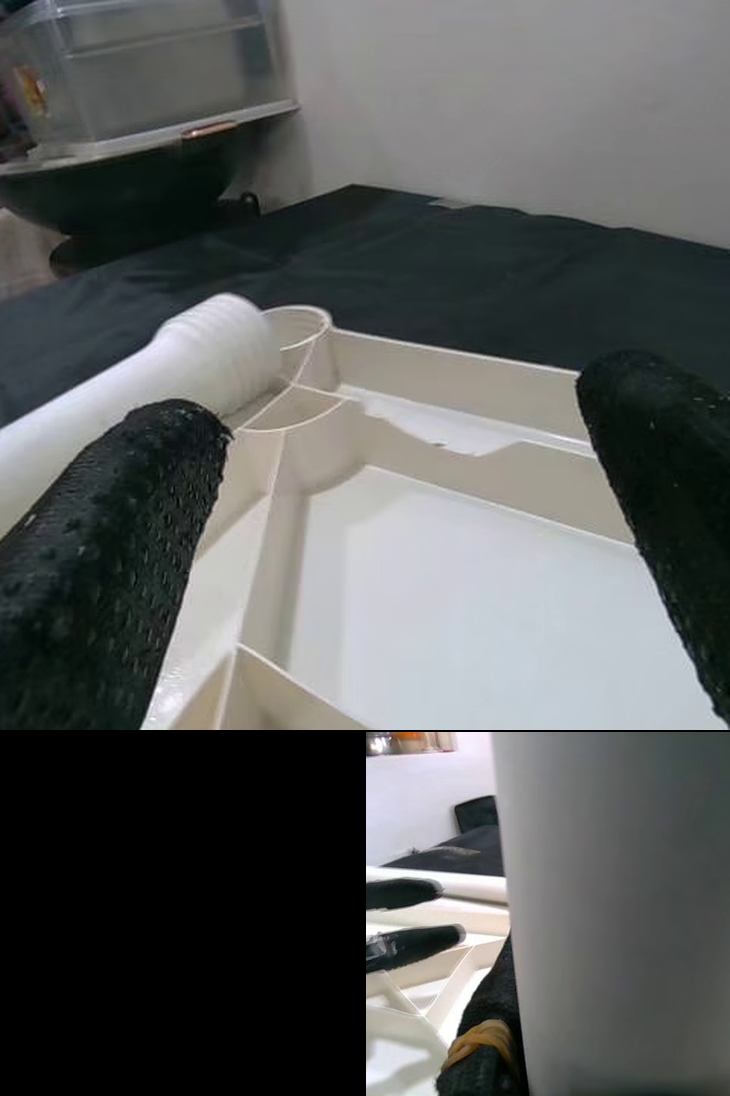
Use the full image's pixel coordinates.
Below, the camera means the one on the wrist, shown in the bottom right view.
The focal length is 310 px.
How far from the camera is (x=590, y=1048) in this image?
0.061 meters

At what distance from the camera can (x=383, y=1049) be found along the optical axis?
287 millimetres

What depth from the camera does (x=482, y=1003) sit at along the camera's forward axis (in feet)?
0.232

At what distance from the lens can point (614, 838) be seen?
43mm

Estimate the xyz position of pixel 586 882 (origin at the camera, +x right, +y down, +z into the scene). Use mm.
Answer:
(6, -5, 47)

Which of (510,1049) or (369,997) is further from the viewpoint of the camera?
(369,997)

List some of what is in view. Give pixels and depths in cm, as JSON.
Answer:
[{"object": "leg", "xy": [647, 905], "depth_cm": 4.6}]

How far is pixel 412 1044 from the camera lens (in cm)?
29.2

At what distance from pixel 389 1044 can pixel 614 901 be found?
0.313 metres

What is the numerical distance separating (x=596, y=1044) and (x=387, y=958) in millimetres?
190

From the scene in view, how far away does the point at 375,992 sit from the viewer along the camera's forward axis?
0.323 metres

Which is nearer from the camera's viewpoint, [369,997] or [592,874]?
[592,874]

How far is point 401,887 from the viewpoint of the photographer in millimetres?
266

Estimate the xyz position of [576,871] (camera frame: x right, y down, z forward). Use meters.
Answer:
(0.004, -0.007, 0.047)

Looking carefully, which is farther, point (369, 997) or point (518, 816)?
point (369, 997)

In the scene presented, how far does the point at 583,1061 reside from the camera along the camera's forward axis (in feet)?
0.207

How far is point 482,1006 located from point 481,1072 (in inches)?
0.52
